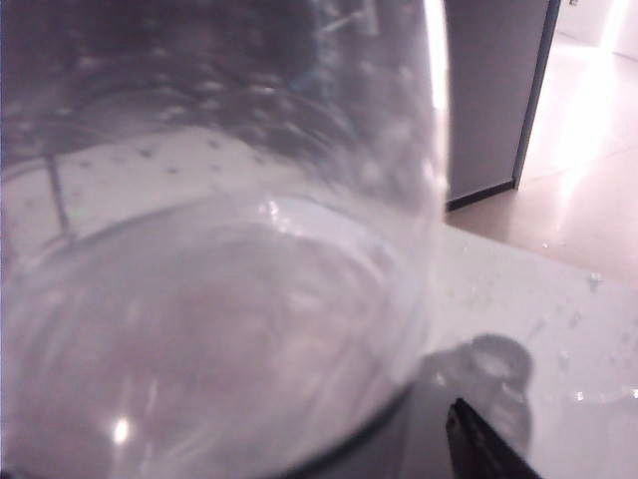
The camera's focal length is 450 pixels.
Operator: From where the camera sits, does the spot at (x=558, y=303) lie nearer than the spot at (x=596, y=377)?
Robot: no
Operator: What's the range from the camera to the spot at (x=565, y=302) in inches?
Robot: 11.5 inches
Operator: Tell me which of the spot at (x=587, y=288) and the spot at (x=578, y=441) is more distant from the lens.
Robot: the spot at (x=587, y=288)
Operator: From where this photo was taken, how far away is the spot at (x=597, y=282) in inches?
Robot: 12.2 inches
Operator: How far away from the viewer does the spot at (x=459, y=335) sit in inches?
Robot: 10.4 inches
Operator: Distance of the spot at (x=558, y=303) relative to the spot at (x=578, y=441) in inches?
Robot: 4.1 inches
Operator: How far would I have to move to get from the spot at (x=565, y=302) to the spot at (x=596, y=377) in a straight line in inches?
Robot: 2.5 inches
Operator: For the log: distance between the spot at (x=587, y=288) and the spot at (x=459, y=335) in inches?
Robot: 4.3 inches
